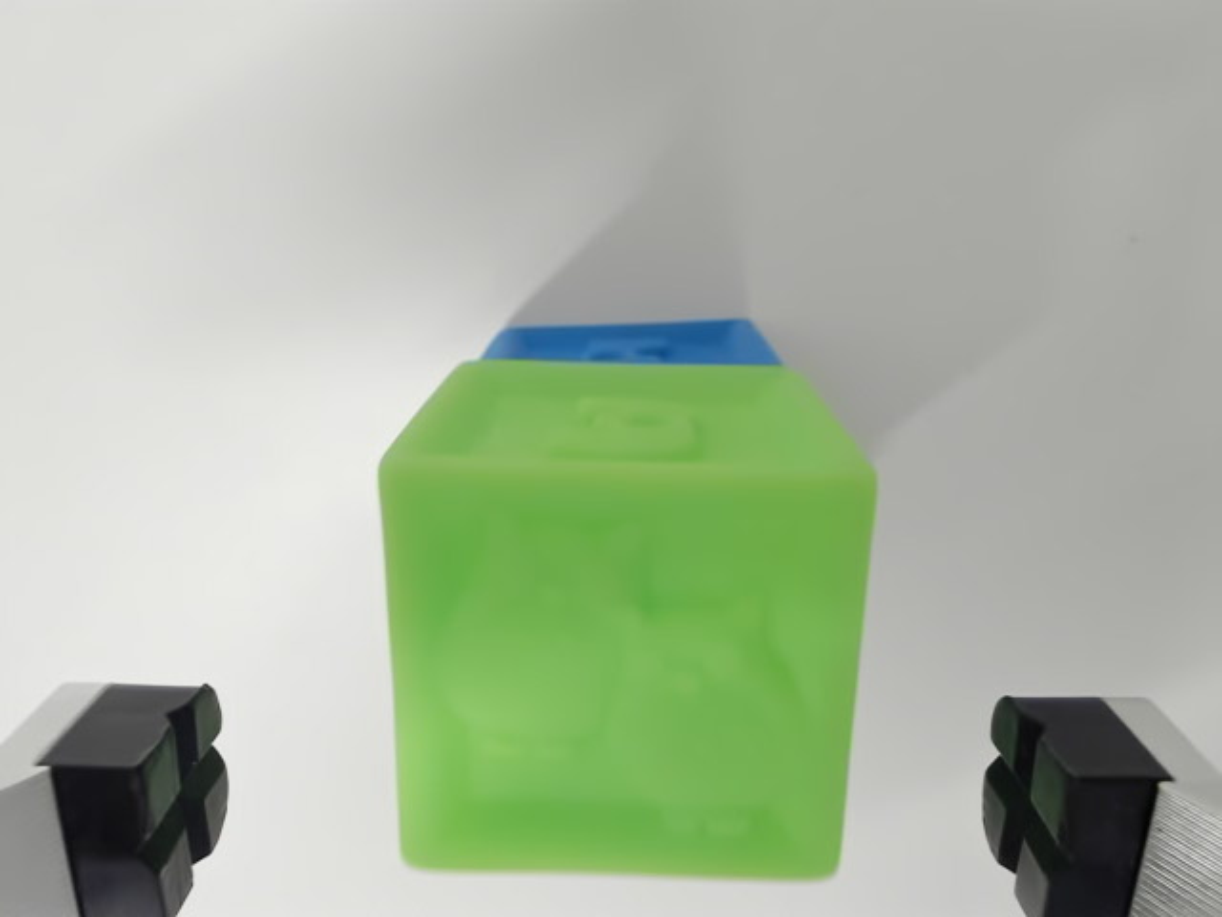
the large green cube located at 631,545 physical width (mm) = 54
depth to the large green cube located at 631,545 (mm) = 110
